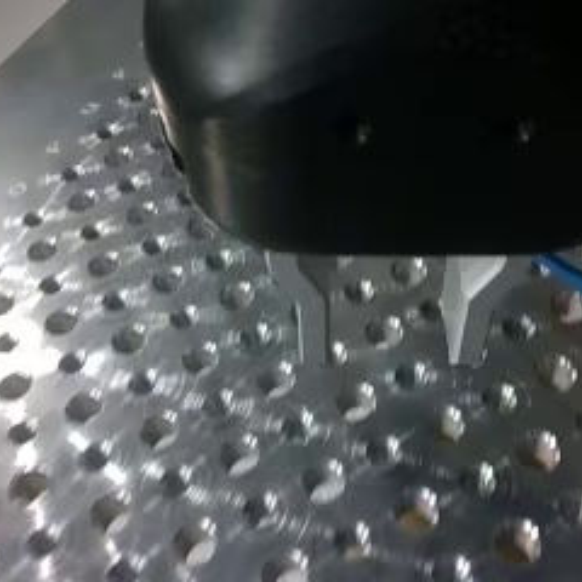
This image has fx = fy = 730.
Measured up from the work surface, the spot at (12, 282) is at 0.0 inches.
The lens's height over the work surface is 5.6 inches.
